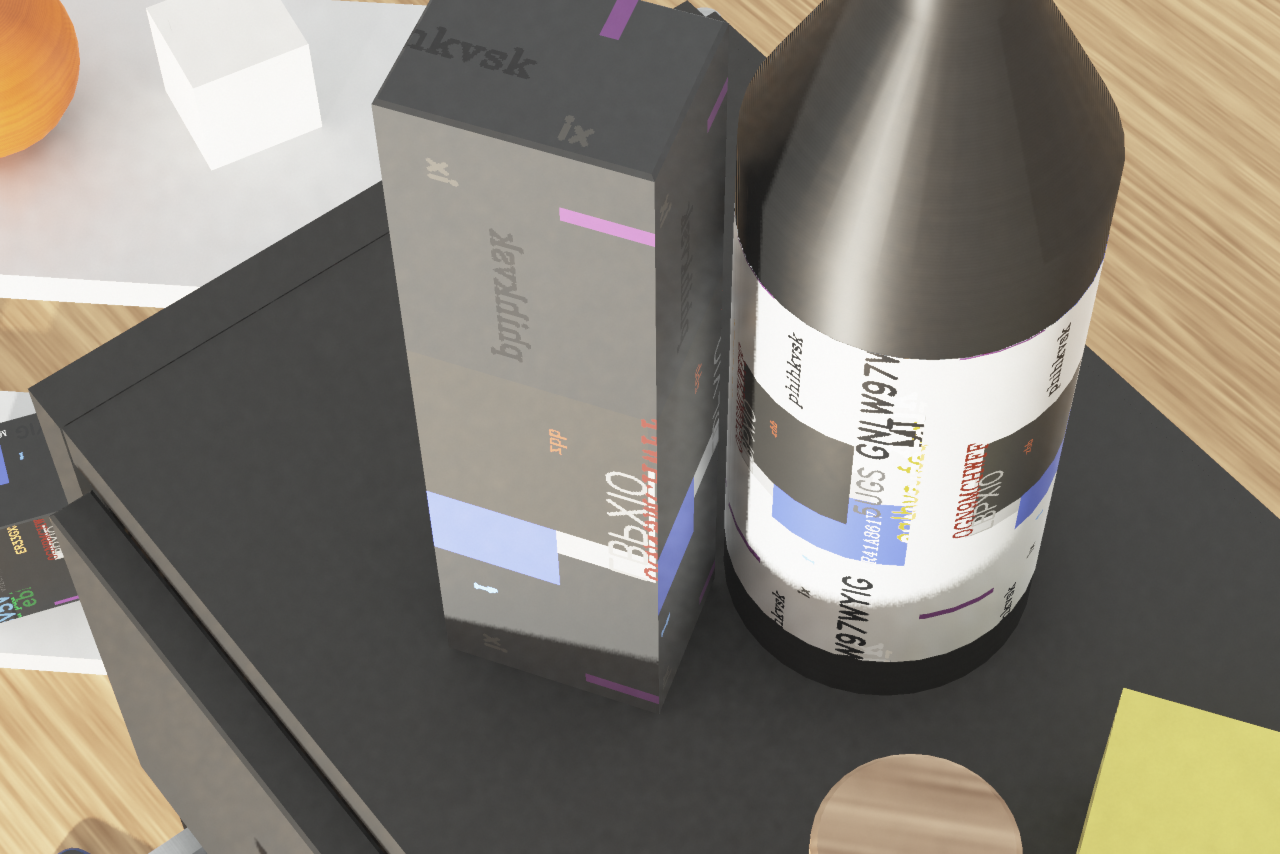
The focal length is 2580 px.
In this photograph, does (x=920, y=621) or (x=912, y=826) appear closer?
(x=912, y=826)

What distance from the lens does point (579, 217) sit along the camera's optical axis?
1.400 ft

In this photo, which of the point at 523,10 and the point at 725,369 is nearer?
the point at 523,10

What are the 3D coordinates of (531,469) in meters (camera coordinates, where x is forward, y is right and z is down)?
(0.496, -0.021, 0.008)

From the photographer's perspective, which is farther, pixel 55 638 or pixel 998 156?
pixel 55 638

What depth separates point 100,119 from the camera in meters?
1.04

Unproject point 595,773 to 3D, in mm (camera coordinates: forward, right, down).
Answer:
(552, -10, 74)

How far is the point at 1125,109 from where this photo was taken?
146.4 centimetres

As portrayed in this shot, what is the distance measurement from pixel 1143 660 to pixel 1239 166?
3.024 ft

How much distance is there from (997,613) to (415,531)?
0.439 feet

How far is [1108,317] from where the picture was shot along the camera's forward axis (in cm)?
138.0

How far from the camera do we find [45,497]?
1.21 meters

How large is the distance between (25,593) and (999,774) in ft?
2.60

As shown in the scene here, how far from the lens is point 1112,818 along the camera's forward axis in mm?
499

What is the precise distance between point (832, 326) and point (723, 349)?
0.513ft

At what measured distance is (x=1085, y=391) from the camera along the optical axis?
1.994 feet

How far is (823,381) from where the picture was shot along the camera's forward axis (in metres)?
0.47
